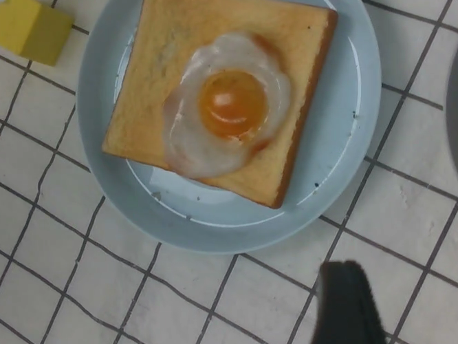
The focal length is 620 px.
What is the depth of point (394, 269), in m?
0.331
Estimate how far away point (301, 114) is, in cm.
34.2
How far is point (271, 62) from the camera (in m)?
0.339
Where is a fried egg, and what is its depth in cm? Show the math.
Location: (225, 106)
Edges: (174, 171), (267, 52)
Apparent size = √((267 - 174)² + (171 - 52)²) = 151 px
Physical size ≈ 8.5 cm
Distance from the camera = focal length × physical size / apparent size = 620 × 8.5 / 151 = 34.9 cm
